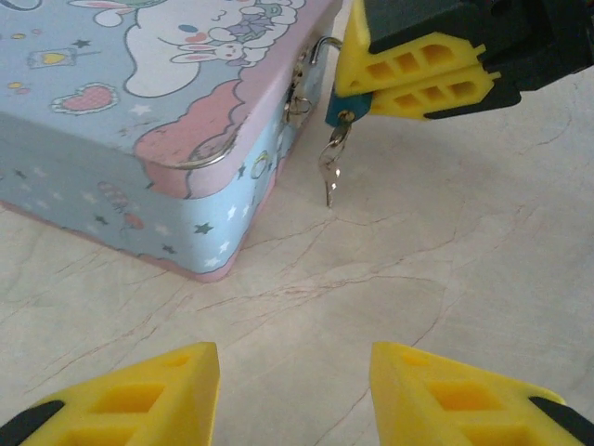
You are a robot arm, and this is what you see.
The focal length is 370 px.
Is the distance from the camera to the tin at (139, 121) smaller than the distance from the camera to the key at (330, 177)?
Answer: yes
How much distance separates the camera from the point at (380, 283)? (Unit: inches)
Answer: about 6.8 inches
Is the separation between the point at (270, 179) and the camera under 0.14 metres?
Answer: no
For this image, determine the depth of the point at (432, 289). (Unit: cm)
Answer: about 17.3 centimetres
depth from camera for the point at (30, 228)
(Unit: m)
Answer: about 0.171 metres
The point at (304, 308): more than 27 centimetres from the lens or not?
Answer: no
